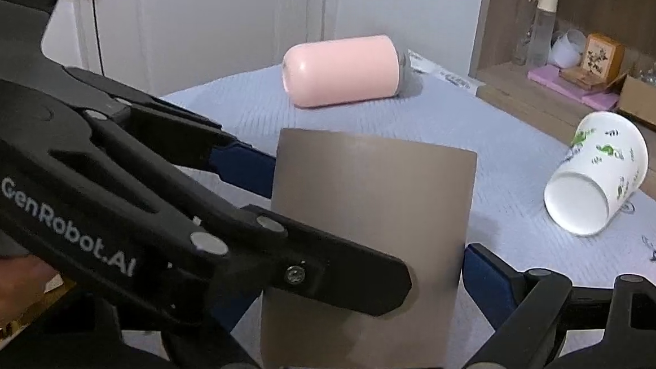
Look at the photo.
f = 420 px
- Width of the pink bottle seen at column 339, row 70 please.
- ~6.0 cm
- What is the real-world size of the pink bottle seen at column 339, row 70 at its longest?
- ~11.9 cm
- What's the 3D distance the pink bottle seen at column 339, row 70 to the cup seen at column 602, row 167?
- ~23.9 cm
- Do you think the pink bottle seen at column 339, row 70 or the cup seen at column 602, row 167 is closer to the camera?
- the cup
